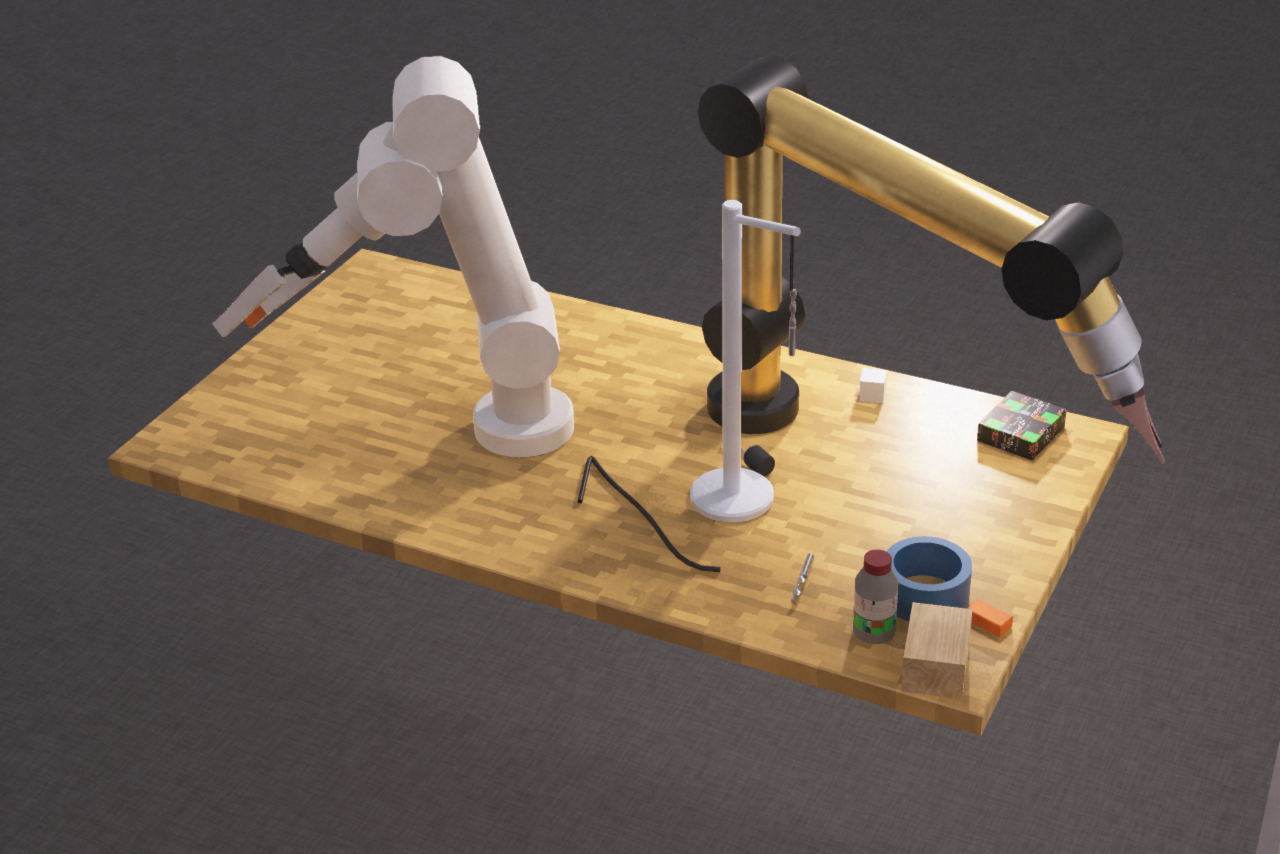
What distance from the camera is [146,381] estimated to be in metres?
4.27

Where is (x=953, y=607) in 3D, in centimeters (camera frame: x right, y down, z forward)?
(34.0, 19.6, 214.3)

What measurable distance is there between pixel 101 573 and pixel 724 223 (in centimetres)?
196.5

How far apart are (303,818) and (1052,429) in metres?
1.42

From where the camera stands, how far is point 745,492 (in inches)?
93.85

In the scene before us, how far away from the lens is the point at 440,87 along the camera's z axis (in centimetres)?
221.6

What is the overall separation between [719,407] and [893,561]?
389 mm

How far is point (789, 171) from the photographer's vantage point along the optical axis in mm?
5012

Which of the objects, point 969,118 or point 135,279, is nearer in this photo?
point 135,279

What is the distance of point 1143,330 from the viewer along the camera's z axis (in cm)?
433.9

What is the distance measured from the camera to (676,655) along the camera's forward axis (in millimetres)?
3485

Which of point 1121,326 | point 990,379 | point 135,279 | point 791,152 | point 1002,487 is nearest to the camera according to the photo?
point 1121,326

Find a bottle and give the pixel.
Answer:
(875,599)

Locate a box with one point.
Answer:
[1021,425]

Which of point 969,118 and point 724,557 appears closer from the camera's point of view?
point 724,557

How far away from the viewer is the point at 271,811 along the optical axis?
125.78 inches

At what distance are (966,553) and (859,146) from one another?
18.51 inches

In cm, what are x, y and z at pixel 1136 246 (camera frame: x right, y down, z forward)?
(116.8, -42.4, 464.8)

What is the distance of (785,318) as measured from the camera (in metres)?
2.46
